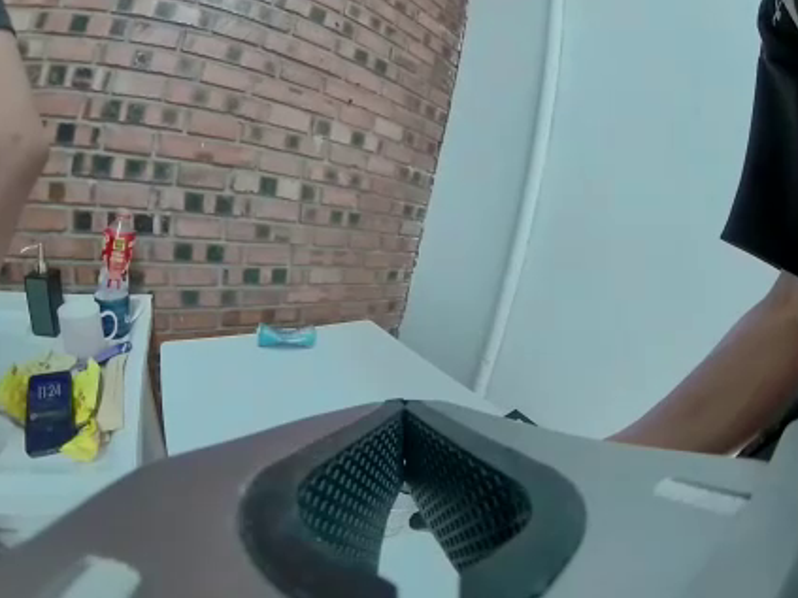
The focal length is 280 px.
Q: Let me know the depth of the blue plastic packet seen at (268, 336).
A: approx. 62.3 centimetres
